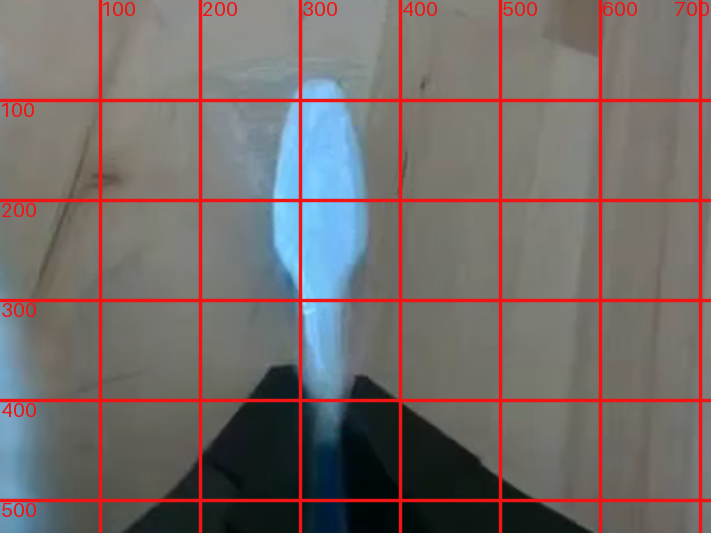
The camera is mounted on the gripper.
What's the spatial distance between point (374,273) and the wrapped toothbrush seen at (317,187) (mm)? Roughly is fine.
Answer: 15 mm.
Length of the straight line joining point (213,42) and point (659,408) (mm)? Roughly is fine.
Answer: 91 mm.
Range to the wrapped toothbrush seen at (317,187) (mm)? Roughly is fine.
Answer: 106 mm.
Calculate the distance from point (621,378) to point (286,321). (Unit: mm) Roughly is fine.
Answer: 55 mm.
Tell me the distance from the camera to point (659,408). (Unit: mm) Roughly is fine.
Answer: 119 mm.
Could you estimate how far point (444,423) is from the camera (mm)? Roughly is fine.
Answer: 106 mm.
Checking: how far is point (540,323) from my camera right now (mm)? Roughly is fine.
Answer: 115 mm.
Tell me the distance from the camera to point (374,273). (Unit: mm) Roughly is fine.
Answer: 107 mm.
